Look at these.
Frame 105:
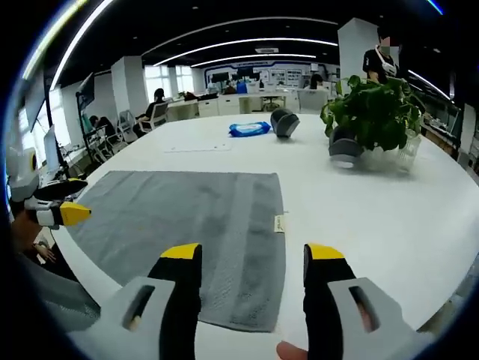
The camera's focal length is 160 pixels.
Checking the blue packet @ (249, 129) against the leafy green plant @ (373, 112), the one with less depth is the leafy green plant.
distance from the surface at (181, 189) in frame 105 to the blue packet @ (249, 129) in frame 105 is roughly 41.2 cm
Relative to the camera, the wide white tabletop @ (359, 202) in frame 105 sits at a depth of 27.6 cm.
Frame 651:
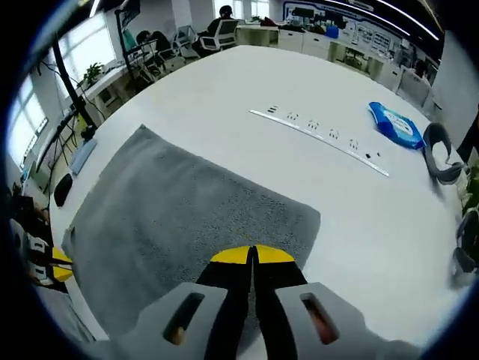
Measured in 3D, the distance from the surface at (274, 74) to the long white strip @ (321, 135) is 28.5 cm.
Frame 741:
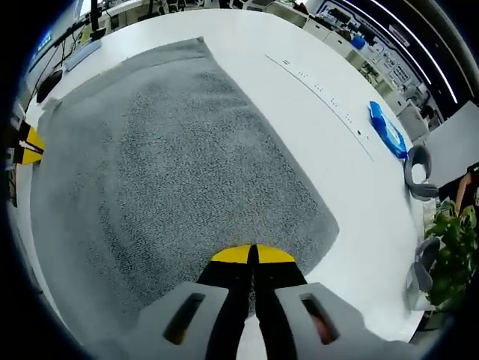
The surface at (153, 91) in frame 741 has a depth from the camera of 14.0 cm.
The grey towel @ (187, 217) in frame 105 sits 28.7 cm from the camera.
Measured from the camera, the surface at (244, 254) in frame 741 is 9.1 cm away.
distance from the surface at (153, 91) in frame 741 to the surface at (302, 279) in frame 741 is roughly 21.7 cm
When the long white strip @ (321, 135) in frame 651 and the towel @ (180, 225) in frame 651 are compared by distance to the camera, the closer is the towel.
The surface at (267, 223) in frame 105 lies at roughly 26.6 cm from the camera.
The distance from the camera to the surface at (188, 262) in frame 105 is 7.6 cm.
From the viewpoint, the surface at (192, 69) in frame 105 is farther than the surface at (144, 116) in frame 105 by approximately 322.0 cm.
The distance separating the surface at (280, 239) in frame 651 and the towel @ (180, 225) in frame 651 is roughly 11.8 cm.
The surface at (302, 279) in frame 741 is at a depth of 6.6 cm.
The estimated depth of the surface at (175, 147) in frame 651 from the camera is 24.2 cm.
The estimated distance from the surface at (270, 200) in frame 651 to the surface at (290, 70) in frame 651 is 45.9 cm.
